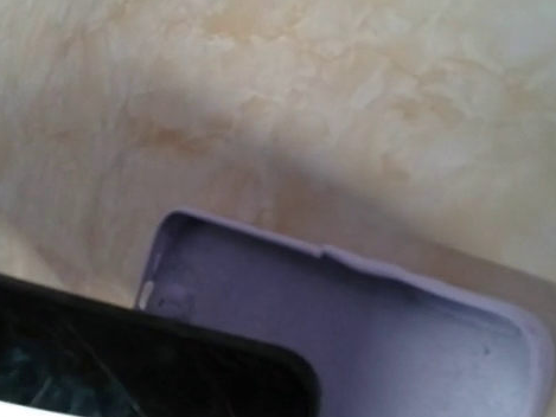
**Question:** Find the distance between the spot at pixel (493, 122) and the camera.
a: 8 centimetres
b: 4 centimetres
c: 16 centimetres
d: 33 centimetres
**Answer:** c

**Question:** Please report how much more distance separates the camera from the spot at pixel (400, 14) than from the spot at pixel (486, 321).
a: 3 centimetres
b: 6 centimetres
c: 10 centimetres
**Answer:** a

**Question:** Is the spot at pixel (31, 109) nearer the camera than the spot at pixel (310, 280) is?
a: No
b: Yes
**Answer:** a

